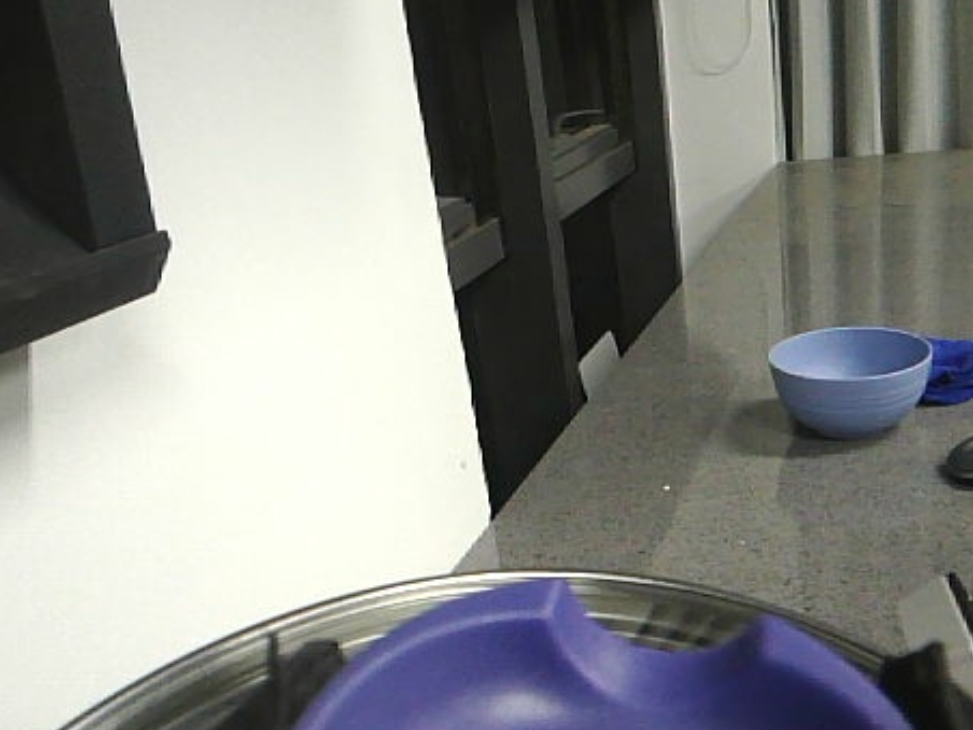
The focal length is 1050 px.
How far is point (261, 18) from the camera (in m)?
0.567
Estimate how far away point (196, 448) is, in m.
0.523
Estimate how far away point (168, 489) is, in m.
0.505
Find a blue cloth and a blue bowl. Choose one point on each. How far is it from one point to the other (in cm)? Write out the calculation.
Blue cloth: at (969, 369), depth ~ 102.0 cm
Blue bowl: at (836, 390), depth ~ 90.3 cm
Gap across the image ~ 15.4 cm
Depth gap = 102.0 - 90.3 = 11.7 cm
Distance = sqrt(gap across the image**2 + depth gap**2) = sqrt(15.4**2 + 11.7**2) = 19.3 cm
